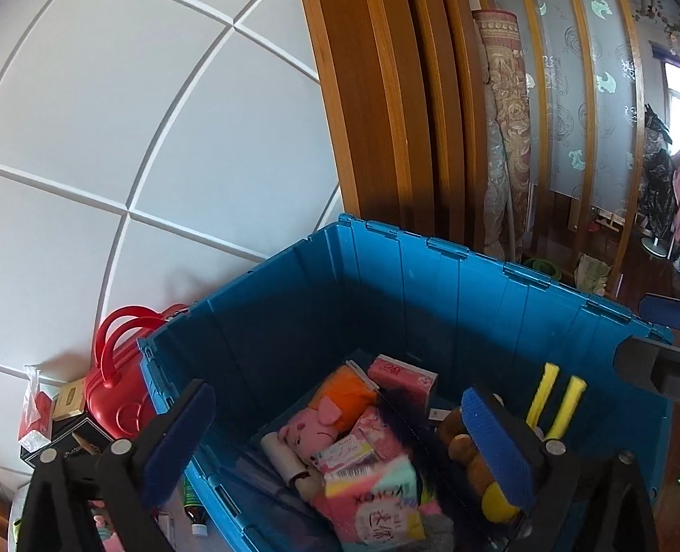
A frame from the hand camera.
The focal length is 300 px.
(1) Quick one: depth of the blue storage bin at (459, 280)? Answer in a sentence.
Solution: The camera is 39.3 centimetres from the blue storage bin at (459, 280).
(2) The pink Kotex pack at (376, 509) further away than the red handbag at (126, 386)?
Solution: No.
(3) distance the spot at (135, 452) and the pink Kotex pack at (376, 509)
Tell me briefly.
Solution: About 33.2 centimetres apart.
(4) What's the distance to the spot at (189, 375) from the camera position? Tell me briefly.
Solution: Depth: 39.7 centimetres.
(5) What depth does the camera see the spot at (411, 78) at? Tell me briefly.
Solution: Somewhere near 52.0 centimetres.
